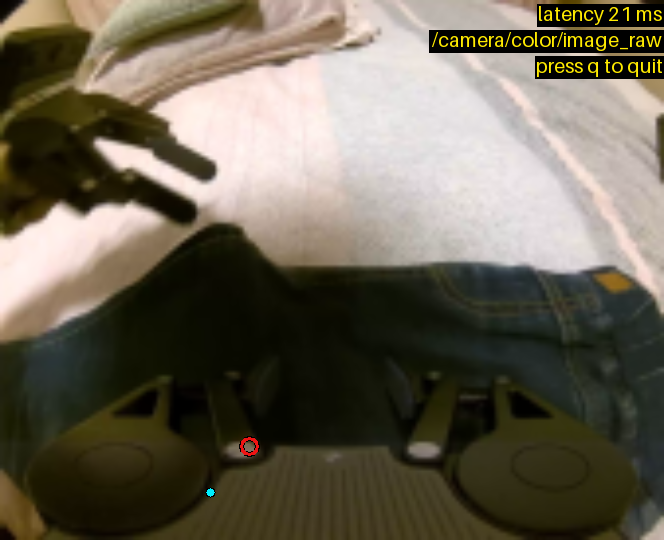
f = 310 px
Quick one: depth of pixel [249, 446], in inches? roughly 2.4 inches
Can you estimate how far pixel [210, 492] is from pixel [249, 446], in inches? roughly 0.6 inches
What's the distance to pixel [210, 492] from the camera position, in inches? roughly 1.8 inches
